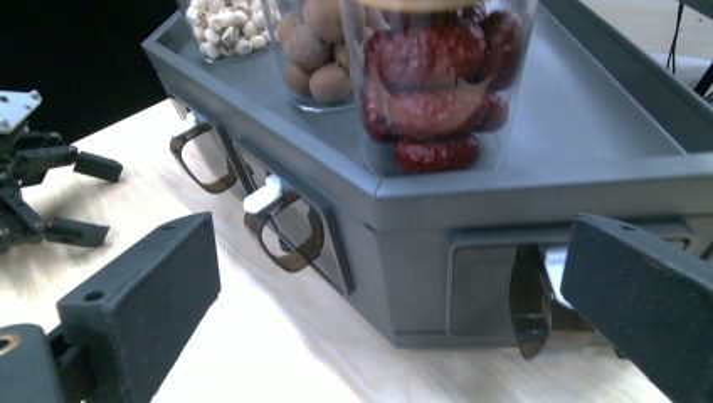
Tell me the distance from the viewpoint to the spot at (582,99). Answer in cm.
It's about 18.8 cm away.
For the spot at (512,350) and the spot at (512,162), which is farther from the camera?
The spot at (512,350) is further away.
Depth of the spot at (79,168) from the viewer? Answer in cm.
Its depth is about 38.0 cm.
